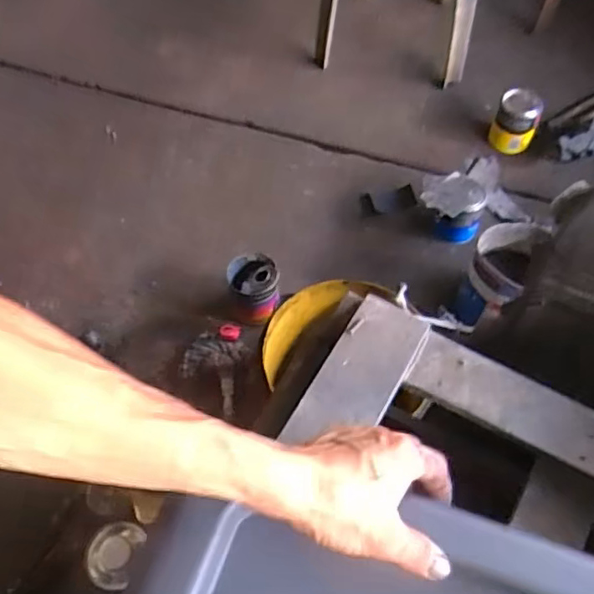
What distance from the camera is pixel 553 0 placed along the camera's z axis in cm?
168.9

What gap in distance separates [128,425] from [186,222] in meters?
1.177

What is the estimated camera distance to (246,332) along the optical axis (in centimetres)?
124.1

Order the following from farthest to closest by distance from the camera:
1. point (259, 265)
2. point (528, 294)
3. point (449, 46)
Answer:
point (449, 46), point (259, 265), point (528, 294)

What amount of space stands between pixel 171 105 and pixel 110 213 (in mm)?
379

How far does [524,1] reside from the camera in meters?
1.607

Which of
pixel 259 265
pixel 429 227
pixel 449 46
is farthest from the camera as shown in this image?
pixel 449 46

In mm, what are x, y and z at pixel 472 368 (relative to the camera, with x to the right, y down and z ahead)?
(154, 63, 533)

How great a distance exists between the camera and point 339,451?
366 mm

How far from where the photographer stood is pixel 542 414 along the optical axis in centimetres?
51.1

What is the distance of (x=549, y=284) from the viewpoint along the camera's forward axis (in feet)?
2.156

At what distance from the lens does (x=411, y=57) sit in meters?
1.699

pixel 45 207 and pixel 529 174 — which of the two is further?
pixel 529 174

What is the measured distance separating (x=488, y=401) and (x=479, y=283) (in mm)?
733

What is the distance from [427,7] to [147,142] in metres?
0.897

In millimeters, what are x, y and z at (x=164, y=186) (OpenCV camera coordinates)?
(-332, -278, 1523)

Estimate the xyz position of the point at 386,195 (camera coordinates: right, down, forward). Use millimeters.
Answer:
(212, -240, 1434)

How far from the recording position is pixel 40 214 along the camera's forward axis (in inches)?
52.29

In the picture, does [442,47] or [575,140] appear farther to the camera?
[442,47]

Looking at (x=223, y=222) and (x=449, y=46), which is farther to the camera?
(x=449, y=46)

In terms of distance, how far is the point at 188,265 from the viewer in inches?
53.42

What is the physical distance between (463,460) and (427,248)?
79.4cm

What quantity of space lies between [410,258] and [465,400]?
0.876 m
